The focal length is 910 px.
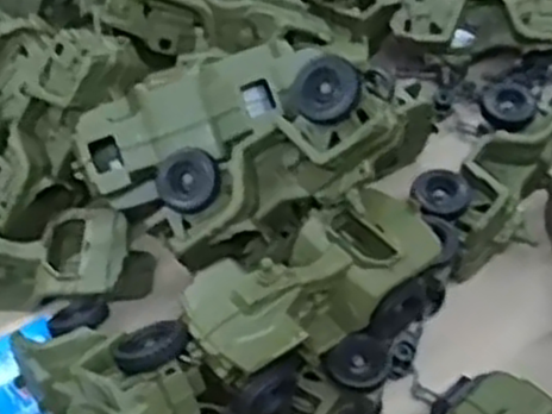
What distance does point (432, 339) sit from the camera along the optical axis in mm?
914

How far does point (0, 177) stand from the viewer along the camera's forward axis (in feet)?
2.379

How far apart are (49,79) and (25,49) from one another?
32 millimetres

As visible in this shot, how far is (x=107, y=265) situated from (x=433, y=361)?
367 mm

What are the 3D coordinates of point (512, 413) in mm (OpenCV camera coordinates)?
(150, 131, 580)

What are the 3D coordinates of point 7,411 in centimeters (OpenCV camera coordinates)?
(-20.0, 15.2, 67.0)

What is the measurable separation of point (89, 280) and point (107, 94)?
0.142 meters

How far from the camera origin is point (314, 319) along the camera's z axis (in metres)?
0.603

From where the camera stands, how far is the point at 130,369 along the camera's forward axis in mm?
539

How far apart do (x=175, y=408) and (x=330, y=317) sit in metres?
0.125

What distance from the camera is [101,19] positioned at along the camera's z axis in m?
0.729

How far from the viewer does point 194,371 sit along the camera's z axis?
1.822 feet

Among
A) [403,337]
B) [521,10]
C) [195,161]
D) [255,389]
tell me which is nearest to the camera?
[255,389]

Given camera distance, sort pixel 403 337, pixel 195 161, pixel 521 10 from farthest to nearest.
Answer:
pixel 521 10
pixel 403 337
pixel 195 161

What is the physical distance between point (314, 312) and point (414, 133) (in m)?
0.239

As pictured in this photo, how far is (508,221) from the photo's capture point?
0.708 meters

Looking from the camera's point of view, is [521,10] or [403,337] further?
[521,10]

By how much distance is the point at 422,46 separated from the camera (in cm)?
83.0

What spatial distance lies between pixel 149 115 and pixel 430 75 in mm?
322

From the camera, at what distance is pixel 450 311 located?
900 mm

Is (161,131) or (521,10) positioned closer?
(161,131)

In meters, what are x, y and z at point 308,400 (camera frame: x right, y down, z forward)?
(0.022, 0.131, 0.614)

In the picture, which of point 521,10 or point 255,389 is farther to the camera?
point 521,10
